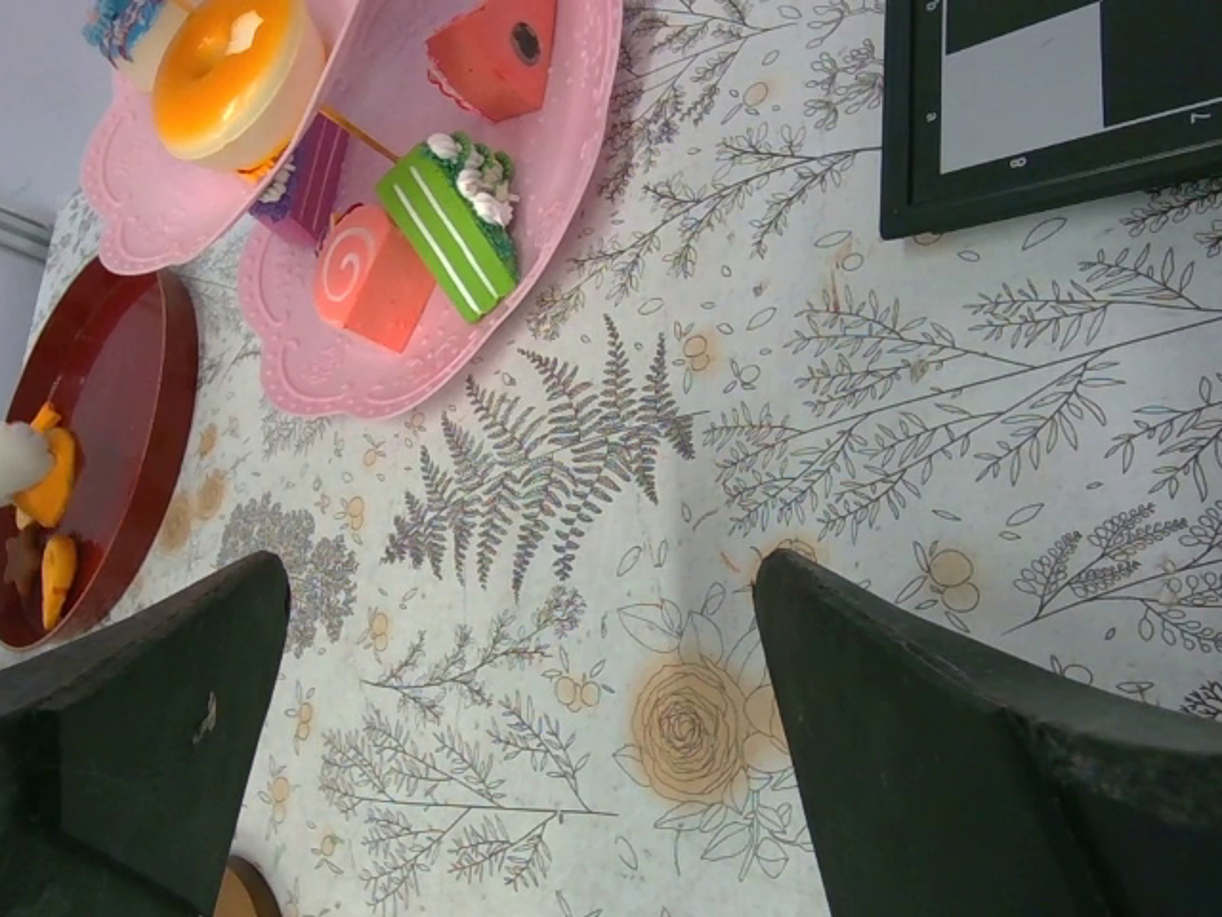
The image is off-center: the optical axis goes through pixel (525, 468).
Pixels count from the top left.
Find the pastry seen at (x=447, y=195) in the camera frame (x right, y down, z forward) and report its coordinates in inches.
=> (-1.2, -4.3, 13.1)
